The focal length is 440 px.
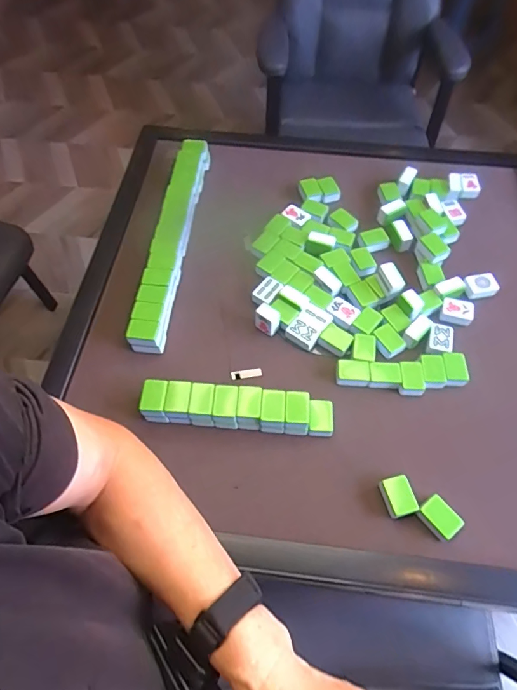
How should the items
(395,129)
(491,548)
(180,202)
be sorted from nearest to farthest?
(491,548), (180,202), (395,129)

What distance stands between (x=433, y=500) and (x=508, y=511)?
0.377 feet

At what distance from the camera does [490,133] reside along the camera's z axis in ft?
6.682

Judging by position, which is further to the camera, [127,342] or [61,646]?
[127,342]

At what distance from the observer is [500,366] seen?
0.770 m

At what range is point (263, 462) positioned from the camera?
689 mm

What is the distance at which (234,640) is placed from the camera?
0.326m

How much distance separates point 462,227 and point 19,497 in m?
0.910

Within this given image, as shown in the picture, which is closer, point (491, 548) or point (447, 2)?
point (491, 548)

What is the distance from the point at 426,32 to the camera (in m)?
1.309

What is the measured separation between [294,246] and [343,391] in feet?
0.983

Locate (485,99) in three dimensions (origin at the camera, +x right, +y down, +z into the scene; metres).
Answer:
(1.016, -1.099, 1.970)

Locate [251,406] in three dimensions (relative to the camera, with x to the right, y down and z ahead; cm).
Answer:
(-1.1, 9.3, 67.1)

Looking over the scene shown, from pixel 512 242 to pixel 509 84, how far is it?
5.047ft

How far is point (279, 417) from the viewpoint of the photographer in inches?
26.38

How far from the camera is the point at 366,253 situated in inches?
32.94

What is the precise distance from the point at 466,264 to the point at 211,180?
0.567 metres

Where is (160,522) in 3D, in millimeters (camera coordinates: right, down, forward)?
(-81, 146, 363)

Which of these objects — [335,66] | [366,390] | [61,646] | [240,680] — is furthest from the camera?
[335,66]

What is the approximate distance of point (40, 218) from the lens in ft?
5.521

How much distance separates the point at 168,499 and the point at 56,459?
127 mm

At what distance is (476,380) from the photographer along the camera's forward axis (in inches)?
29.48
